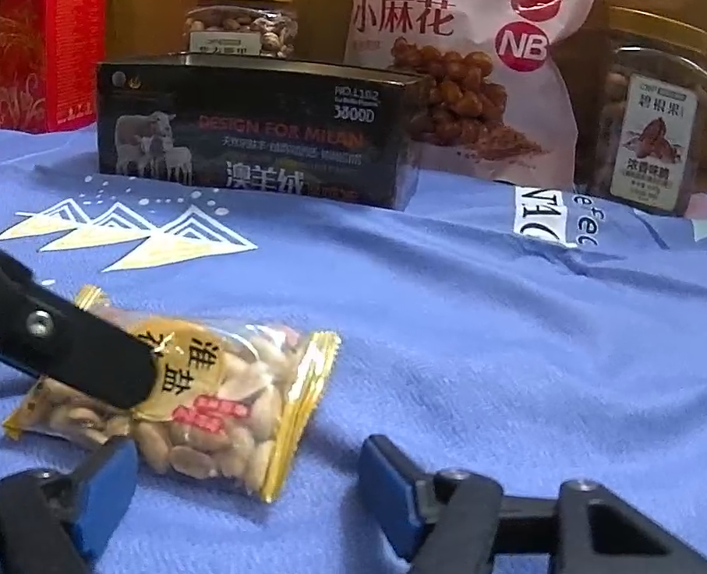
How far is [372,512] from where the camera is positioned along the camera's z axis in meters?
0.127

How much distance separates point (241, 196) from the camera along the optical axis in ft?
1.088

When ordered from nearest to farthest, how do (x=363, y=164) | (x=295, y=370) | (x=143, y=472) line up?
(x=143, y=472) → (x=295, y=370) → (x=363, y=164)

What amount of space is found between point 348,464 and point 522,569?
0.057 meters

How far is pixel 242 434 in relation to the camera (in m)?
0.147

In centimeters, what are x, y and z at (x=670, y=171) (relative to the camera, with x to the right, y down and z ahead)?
(25.7, -9.2, 40.9)

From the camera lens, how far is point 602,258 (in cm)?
30.3

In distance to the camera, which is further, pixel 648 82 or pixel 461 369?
pixel 648 82

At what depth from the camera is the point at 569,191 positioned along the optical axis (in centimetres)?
45.3

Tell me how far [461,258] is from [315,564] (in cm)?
17.8

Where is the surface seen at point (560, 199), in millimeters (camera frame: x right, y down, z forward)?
(151, -63, 398)

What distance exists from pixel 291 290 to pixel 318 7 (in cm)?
38.2

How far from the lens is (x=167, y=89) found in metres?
0.328

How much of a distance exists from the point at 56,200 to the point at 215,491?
254mm

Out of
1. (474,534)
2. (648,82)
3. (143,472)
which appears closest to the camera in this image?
(474,534)

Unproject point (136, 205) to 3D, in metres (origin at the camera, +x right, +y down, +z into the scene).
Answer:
(-0.127, -0.050, 0.325)

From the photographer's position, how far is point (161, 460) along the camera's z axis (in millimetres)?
144

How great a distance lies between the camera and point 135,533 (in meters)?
0.126

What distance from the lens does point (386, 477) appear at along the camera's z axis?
0.118 meters

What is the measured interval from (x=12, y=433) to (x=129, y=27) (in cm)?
54.6

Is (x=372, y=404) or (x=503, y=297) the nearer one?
(x=372, y=404)

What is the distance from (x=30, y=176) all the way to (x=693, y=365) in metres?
0.410
